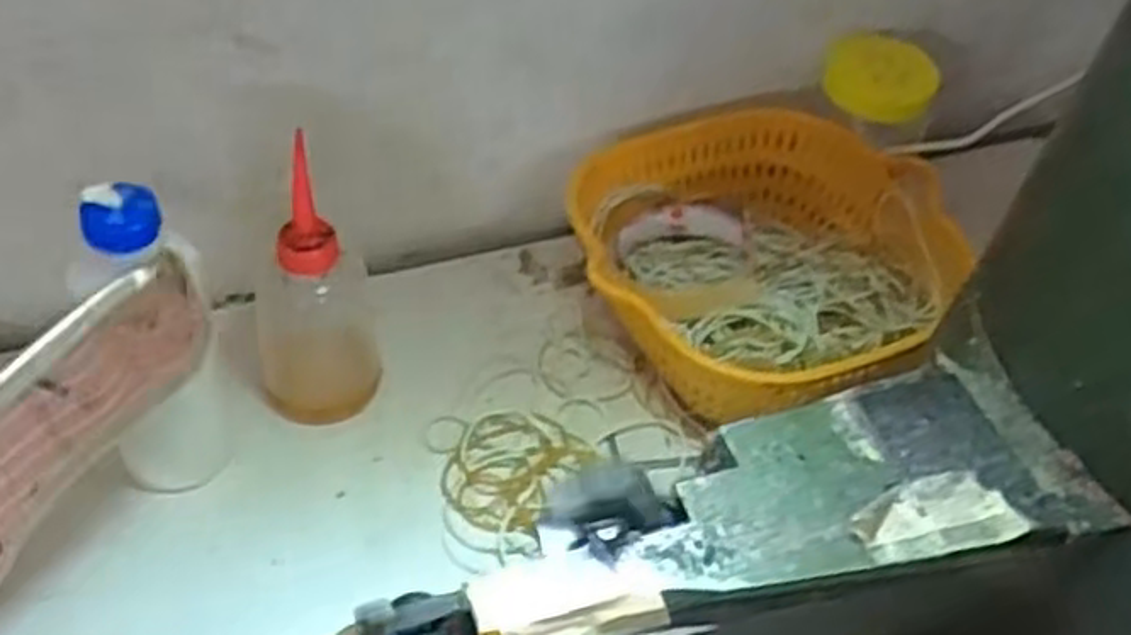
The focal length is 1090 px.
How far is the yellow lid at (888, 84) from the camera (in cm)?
67.8
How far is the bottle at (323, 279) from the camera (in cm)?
56.3
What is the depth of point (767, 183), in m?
0.596
